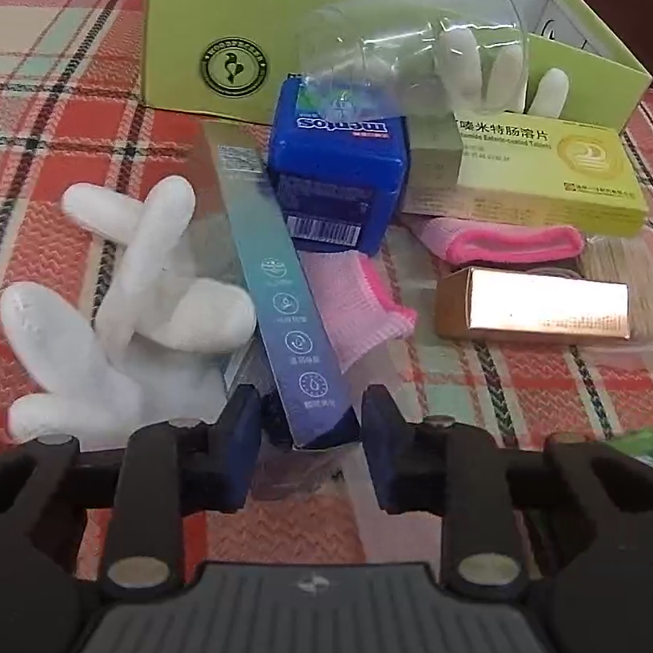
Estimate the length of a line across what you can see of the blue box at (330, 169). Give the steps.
Real size ≈ 5.3 cm
Edge pixels: (268, 156), (403, 186)
Apparent size = √((403 - 268)² + (186 - 156)²) = 138 px
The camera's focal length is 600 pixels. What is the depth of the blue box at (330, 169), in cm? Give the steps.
Depth = focal length × real size / apparent size = 600 × 5.3 / 138 = 23.0 cm
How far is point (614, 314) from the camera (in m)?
0.23
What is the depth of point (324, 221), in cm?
24.2
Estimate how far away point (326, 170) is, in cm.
22.3
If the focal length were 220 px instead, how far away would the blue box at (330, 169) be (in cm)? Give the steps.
Depth = focal length × real size / apparent size = 220 × 5.3 / 138 = 8.4 cm
